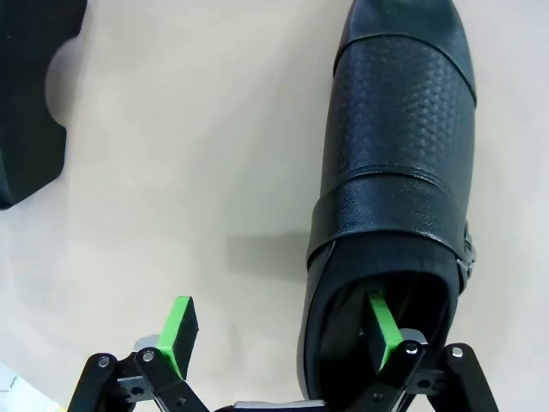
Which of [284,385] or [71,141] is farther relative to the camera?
[284,385]

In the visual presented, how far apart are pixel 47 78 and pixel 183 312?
0.248 m

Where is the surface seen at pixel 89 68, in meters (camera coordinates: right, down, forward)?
(-0.147, -0.115, 0.197)

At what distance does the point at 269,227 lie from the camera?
0.670ft

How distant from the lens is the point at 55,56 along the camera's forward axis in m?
0.200

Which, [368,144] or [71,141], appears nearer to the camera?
[368,144]

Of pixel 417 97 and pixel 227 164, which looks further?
pixel 227 164

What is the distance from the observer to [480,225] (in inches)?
7.04

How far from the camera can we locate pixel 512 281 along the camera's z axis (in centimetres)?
18.3

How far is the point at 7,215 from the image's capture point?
253mm

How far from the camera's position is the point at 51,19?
15.1 cm

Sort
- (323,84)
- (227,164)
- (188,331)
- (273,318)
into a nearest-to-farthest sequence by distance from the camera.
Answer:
(188,331), (323,84), (227,164), (273,318)

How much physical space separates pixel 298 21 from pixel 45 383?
550 mm

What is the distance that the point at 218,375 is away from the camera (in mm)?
247

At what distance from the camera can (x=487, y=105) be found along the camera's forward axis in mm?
159

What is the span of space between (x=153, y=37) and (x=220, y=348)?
9.70 inches

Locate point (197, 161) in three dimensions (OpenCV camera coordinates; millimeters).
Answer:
(-52, -34, 201)

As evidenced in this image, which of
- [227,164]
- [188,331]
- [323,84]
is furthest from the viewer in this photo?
[227,164]

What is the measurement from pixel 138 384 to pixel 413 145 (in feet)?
0.438

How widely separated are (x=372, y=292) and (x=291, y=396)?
0.177 meters

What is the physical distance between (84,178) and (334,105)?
20.5cm

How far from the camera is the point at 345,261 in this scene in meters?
0.104

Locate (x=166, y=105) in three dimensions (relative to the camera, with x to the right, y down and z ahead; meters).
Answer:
(-0.074, -0.073, 0.195)
